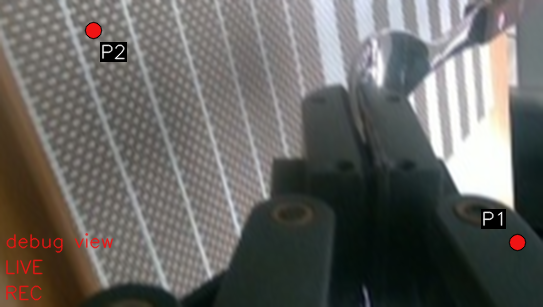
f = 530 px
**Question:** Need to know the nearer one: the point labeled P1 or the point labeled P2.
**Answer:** the point labeled P1

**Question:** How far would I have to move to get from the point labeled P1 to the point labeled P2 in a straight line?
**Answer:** roughly 8.5 cm

